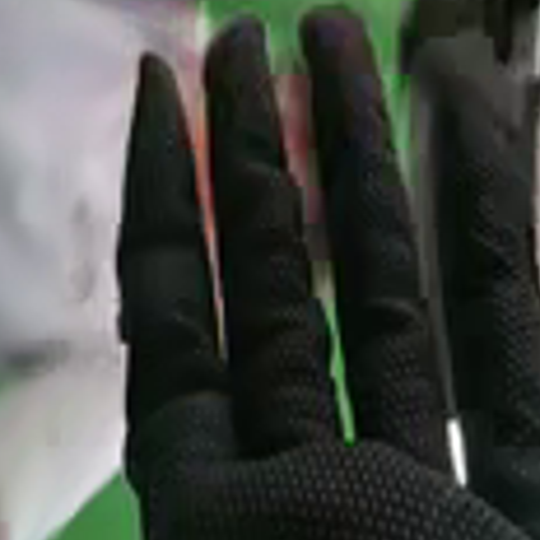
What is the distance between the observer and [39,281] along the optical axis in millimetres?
755

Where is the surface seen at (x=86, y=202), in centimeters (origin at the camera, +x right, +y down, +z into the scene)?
(-24.6, -5.3, 75.9)

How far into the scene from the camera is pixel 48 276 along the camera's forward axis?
756 millimetres

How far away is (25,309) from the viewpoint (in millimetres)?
757

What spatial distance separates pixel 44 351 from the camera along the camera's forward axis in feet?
2.510

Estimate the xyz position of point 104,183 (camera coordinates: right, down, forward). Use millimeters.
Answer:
(-223, -68, 763)

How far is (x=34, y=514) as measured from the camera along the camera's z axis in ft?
2.272

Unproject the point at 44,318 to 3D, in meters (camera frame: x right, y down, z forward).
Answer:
(-0.298, 0.036, 0.760)

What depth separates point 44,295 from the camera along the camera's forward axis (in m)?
0.758

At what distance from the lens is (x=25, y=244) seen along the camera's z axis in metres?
0.749

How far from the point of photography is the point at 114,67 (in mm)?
766

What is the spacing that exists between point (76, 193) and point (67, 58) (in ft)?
0.342

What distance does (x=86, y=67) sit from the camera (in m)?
0.759
